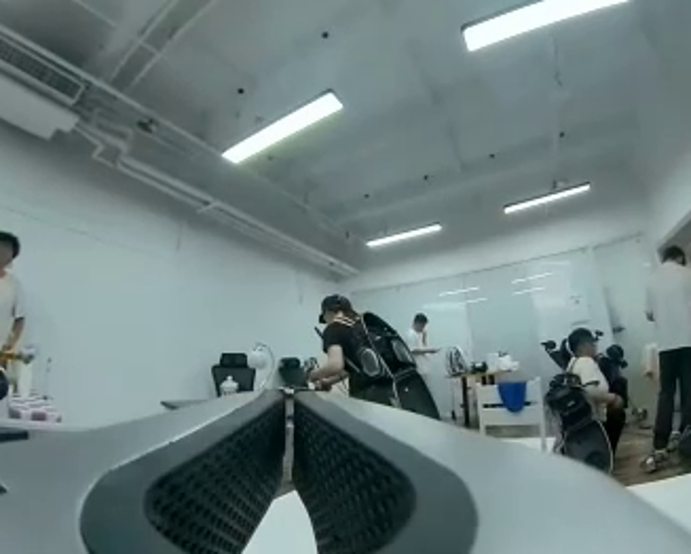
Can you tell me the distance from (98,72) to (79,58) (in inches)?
8.69

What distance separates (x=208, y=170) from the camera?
3655mm

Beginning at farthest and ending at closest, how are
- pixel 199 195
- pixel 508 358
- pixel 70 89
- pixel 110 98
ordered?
pixel 508 358 → pixel 199 195 → pixel 110 98 → pixel 70 89

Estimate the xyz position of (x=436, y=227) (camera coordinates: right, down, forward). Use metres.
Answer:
(1.353, -0.709, 4.663)

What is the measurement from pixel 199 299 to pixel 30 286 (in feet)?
6.022

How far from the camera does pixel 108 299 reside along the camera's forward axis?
8.533 ft

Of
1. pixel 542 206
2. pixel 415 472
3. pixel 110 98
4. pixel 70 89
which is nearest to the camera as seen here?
pixel 415 472

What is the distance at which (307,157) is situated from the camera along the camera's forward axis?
158.90 inches

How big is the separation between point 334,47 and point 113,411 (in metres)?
3.977

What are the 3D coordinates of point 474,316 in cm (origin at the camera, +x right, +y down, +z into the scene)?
(214.2, 67.2, 528.0)

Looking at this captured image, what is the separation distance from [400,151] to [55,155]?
13.390 feet

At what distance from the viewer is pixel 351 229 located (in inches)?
238.42

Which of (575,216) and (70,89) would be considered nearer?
(70,89)

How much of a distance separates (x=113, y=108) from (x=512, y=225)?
19.410 feet

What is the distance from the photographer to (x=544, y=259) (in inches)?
193.18

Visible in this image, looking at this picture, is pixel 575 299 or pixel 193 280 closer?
pixel 193 280

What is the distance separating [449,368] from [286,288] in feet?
8.680

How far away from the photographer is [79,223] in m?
2.393

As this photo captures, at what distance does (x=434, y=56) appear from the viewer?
259.9cm

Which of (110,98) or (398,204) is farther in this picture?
(398,204)

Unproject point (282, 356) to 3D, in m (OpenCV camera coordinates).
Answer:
(-0.909, 1.184, 4.628)

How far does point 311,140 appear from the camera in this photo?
3677 millimetres

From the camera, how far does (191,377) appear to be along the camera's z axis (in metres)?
3.279
